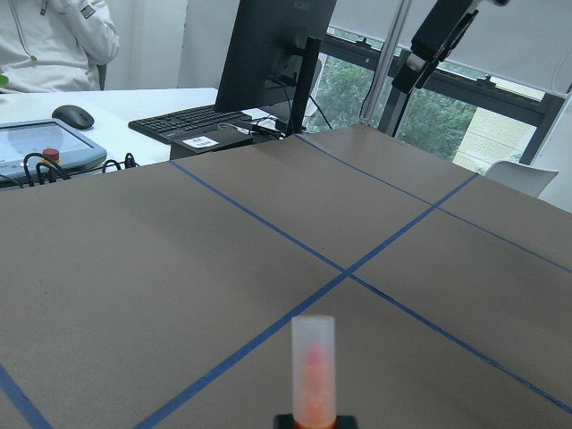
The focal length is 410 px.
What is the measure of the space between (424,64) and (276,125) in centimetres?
96.2

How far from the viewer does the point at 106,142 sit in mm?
1044

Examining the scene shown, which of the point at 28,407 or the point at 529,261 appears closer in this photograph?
the point at 28,407

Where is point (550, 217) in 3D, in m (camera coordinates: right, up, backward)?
(0.644, -0.003, -1.009)

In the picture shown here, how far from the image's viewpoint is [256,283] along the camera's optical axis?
0.522 metres

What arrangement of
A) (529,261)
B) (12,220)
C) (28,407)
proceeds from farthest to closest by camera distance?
(529,261), (12,220), (28,407)

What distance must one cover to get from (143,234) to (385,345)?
338 millimetres

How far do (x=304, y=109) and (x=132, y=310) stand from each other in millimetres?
899

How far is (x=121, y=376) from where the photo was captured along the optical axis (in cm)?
36.4

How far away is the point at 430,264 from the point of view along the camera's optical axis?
0.673 m

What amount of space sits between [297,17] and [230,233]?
72.3cm

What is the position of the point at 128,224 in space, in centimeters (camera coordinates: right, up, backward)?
(-21.4, -1.2, -56.4)

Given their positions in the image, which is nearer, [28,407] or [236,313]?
[28,407]

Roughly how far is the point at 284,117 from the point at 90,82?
868mm

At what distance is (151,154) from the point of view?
104.6 centimetres

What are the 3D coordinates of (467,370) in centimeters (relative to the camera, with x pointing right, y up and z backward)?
(21.0, -17.8, -47.8)

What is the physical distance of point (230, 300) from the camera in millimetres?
483

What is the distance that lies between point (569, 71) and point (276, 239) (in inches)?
78.19

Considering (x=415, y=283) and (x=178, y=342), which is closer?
(x=178, y=342)

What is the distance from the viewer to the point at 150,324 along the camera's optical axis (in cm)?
42.2

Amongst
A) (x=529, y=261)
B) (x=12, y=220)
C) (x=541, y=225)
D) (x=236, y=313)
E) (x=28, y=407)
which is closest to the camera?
(x=28, y=407)

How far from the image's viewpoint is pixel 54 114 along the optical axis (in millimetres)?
1067

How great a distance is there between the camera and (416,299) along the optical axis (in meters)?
0.576
